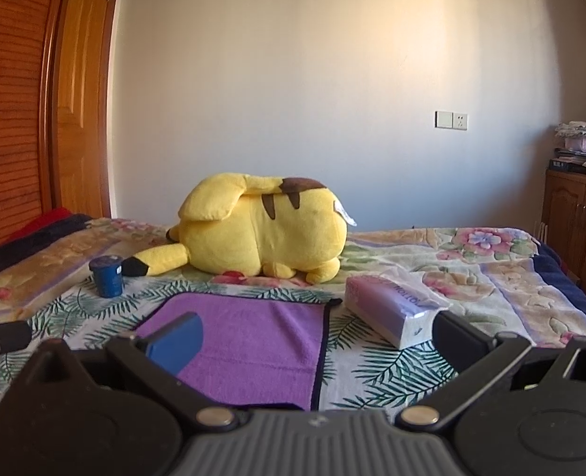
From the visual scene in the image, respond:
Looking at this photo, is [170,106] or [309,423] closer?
[309,423]

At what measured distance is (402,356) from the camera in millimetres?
437

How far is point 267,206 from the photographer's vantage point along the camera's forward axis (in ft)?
2.515

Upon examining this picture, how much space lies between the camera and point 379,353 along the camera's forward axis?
1.463ft

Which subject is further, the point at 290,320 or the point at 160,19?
the point at 160,19

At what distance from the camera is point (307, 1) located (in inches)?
58.82

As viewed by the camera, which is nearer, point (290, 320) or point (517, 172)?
point (290, 320)

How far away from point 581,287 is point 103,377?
67.71 inches

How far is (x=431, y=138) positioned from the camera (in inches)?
62.51

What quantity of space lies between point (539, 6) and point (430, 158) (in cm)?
117.5

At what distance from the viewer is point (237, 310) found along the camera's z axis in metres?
0.562

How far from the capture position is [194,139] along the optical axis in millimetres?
1787

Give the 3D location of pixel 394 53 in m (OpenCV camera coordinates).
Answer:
(0.491, -0.918, 1.506)

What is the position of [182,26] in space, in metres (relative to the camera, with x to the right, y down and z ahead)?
(-0.639, -1.168, 1.620)

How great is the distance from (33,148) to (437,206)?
69.04 inches

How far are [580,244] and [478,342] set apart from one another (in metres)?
1.656

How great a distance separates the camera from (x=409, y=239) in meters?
0.966
